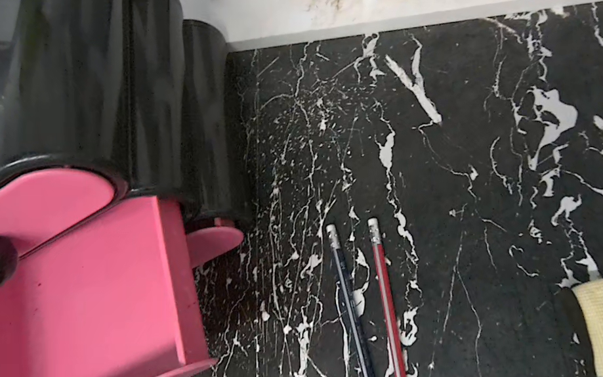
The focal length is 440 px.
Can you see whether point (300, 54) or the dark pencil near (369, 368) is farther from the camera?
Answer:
Point (300, 54)
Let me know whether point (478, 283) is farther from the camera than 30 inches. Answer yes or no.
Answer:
No
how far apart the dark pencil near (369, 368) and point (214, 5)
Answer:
~38.3 centimetres
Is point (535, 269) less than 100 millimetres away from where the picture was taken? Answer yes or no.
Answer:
No
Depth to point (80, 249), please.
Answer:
~38.8 centimetres
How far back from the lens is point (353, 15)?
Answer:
~38.3 centimetres
